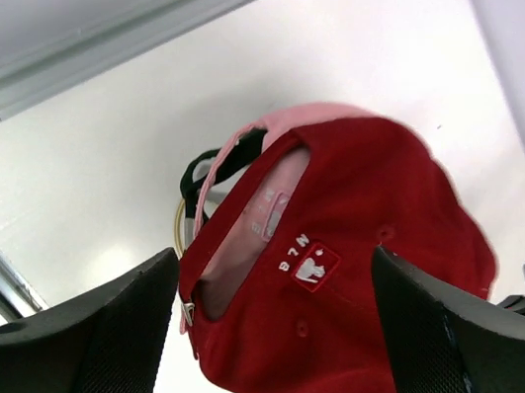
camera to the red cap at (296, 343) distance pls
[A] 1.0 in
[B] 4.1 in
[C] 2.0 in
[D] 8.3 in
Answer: [D]
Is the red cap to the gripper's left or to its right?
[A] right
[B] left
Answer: [A]
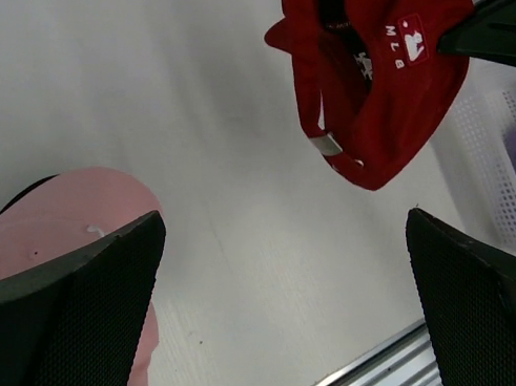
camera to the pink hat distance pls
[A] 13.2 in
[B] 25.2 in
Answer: [A]
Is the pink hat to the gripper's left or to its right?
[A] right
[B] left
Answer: [B]
